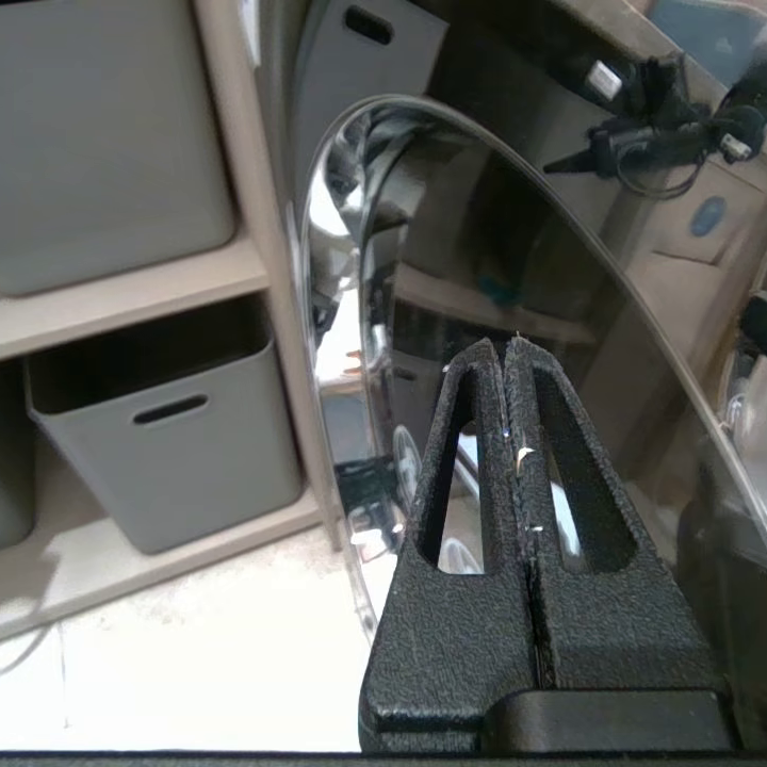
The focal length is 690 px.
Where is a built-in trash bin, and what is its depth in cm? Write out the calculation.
Position in the image: (156, 395)
Edge pixels: (68, 461), (283, 399)
Apparent span = sqrt((283 - 68)^2 + (461 - 399)^2) = 224 px
Physical span: about 23.8 cm
Distance = focal length * physical span / apparent span = 690 * 23.8 / 224 = 73.3 cm
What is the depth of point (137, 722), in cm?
80.6
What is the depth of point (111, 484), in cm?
78.6
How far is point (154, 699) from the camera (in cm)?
82.4
